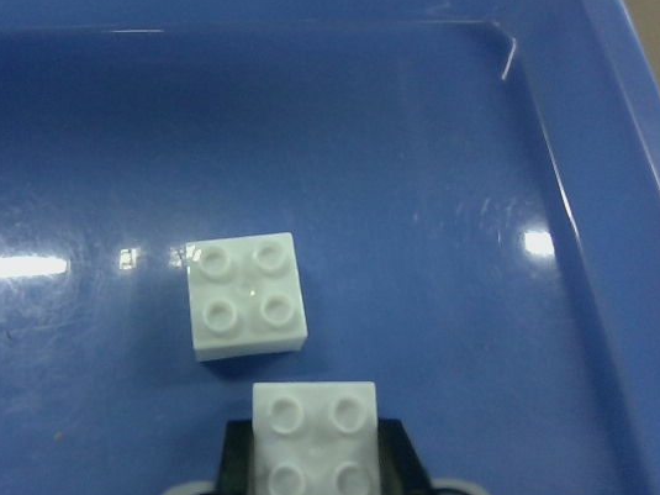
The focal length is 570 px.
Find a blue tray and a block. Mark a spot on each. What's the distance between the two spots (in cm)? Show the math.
Blue tray: pixel (445, 119), depth ~ 21.3 cm
Block: pixel (313, 428), depth ~ 14.6 cm
Gap in the image plane ~ 10.8 cm
Depth gap = 21.3 - 14.6 = 6.7 cm
Straight-line distance = sqrt(gap in the image plane**2 + depth gap**2) = sqrt(10.8**2 + 6.7**2) = 12.7 cm
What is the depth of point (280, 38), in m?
0.220
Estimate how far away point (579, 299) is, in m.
0.191
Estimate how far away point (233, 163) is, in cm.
20.0
